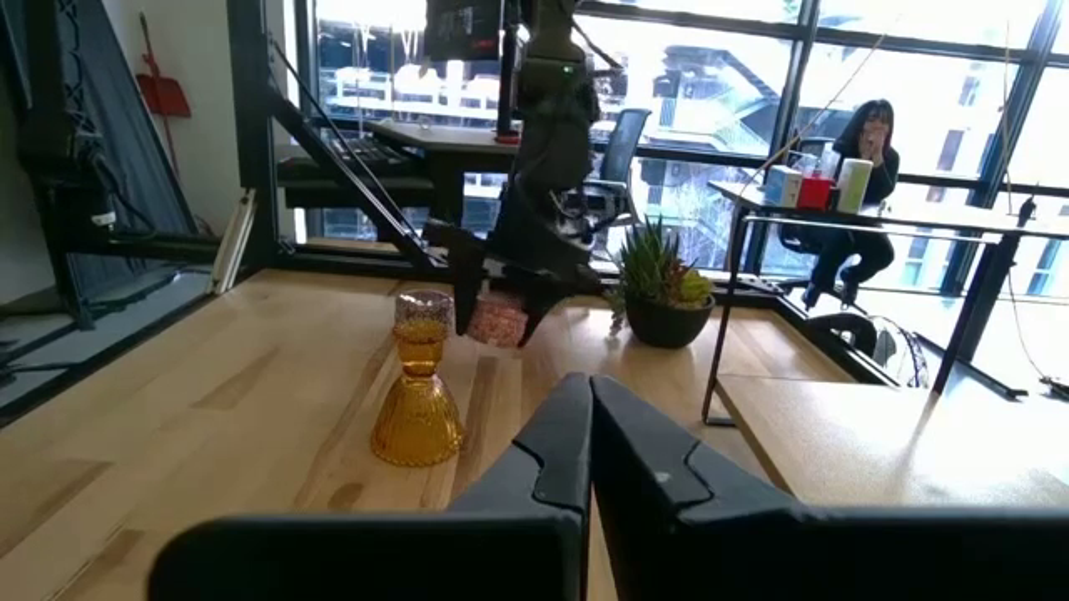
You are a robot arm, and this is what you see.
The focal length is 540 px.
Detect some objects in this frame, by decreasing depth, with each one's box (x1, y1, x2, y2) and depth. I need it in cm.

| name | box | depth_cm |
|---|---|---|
| black office chair | [581, 109, 651, 225] | 321.6 |
| red dustpan | [137, 12, 190, 179] | 278.4 |
| red container | [797, 177, 833, 210] | 226.8 |
| potted succulent plant | [608, 219, 713, 349] | 59.4 |
| amber glass vase | [371, 290, 463, 467] | 38.5 |

